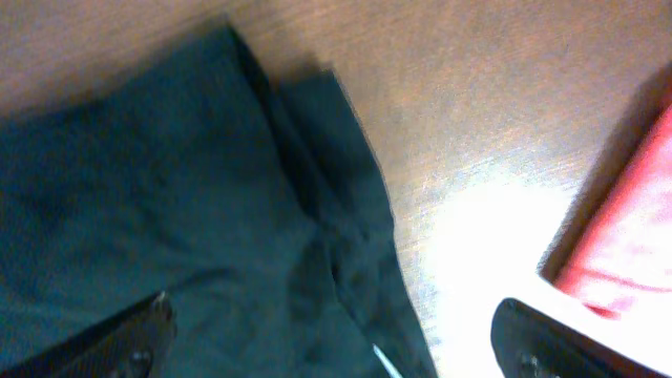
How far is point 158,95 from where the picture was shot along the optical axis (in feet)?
0.50

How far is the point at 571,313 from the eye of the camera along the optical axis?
0.17 m

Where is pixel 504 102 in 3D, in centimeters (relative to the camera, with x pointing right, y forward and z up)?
(7.7, 15.3, 3.9)

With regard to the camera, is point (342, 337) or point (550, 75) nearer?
point (550, 75)

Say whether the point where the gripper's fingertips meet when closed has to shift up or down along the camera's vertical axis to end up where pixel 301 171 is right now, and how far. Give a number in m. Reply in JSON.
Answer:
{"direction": "up", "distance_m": 0.042}

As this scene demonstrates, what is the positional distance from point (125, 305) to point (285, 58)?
0.475ft

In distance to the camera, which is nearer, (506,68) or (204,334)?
(506,68)

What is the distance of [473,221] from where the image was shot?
0.534ft

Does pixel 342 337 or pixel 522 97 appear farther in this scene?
pixel 342 337

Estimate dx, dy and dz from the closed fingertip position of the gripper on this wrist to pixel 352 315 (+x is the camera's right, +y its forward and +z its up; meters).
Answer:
(0.010, 0.076, -0.029)

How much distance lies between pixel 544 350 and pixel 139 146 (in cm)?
16.9

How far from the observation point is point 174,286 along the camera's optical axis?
17.0 cm

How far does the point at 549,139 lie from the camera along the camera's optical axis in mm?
156

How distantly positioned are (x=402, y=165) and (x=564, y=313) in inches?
4.49

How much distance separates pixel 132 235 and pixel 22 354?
9.2cm

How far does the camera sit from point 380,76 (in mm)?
151

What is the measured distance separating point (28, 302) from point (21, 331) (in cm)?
1.9

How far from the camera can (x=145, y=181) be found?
160mm

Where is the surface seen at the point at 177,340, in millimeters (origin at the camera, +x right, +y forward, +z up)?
(-80, 174, -79)

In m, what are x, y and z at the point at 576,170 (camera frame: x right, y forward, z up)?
(0.114, 0.158, 0.008)

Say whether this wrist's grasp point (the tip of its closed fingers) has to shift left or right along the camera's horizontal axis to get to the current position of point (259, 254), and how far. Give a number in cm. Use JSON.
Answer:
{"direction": "left", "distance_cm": 3.5}

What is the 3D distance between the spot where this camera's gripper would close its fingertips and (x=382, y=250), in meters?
0.07

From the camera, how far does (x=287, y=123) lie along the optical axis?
0.15 m

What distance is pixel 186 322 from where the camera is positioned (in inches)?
6.78

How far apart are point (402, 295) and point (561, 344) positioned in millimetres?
105
